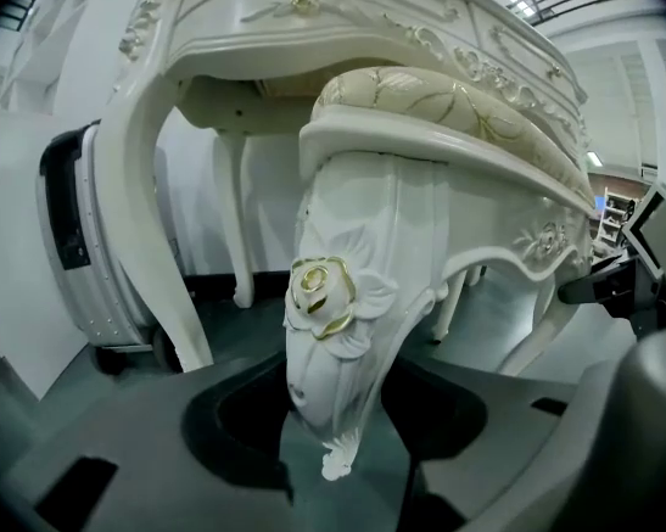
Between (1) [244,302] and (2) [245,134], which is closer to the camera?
(2) [245,134]

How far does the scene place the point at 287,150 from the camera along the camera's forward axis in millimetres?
490

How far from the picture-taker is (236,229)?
0.47m

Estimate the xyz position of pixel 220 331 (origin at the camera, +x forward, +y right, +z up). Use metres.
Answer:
(0.490, -0.337, -0.200)

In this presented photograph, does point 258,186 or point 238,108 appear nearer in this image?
point 238,108

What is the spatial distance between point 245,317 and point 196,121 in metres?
0.54

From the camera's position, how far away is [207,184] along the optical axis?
0.49 m

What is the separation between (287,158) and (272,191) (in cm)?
11.2

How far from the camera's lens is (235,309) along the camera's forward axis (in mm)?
586

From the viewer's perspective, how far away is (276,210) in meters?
0.56

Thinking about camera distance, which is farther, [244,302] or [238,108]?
[244,302]

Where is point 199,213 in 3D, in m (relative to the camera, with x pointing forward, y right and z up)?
(0.526, -0.449, 0.174)

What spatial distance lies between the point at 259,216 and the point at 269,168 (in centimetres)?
15.3

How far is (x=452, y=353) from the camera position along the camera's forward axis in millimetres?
415

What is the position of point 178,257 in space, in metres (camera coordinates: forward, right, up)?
(0.402, -0.407, 0.021)

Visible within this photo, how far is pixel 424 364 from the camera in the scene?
62 millimetres

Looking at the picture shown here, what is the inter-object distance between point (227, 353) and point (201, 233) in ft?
1.34

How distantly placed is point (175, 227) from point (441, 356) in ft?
3.04

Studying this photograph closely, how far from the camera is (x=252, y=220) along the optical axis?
56.5 cm

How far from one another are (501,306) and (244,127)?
1.02 m

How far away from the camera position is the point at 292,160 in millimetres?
505
